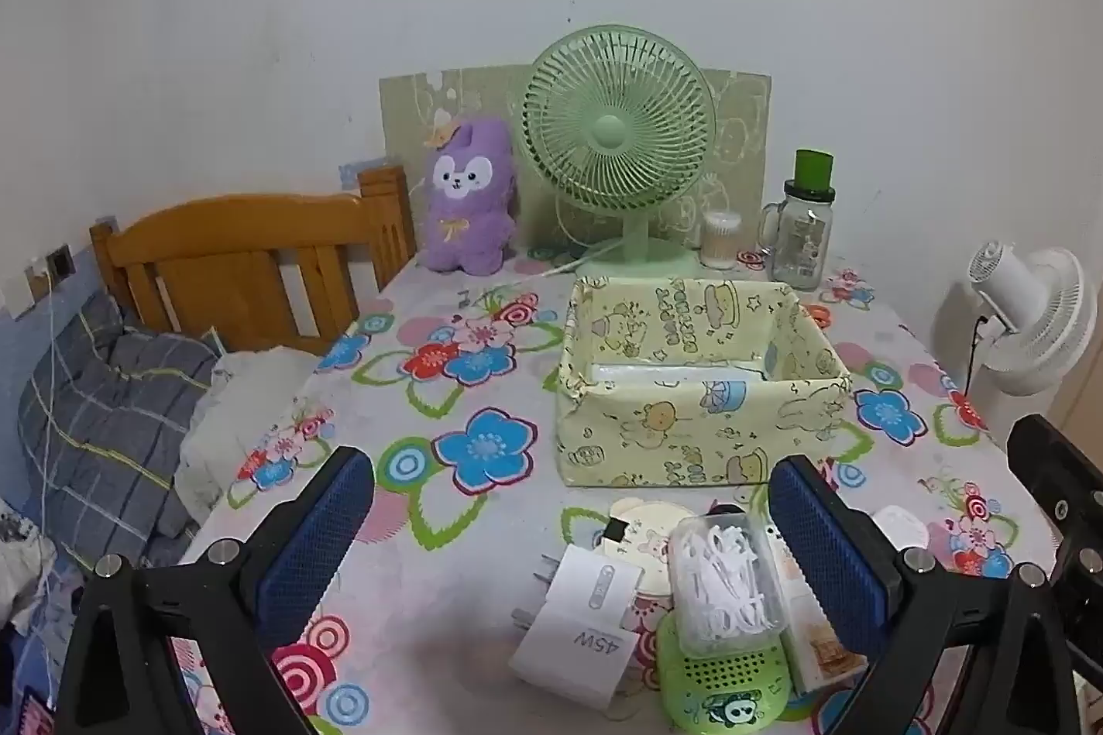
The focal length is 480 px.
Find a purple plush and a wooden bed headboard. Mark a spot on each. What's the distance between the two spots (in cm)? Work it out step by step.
Purple plush: at (470, 177), depth ~ 62.6 cm
Wooden bed headboard: at (212, 251), depth ~ 75.6 cm
Gap in the image plane ~ 58.2 cm
Depth gap = 75.6 - 62.6 = 13.0 cm
Distance = sqrt(gap in the image plane**2 + depth gap**2) = sqrt(58.2**2 + 13.0**2) = 59.6 cm
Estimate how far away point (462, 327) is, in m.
0.539
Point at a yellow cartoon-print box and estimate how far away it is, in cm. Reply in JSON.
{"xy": [685, 383], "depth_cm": 27.8}
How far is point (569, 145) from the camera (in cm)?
48.1
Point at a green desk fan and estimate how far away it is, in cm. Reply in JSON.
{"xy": [616, 115], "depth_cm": 44.7}
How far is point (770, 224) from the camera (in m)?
0.608
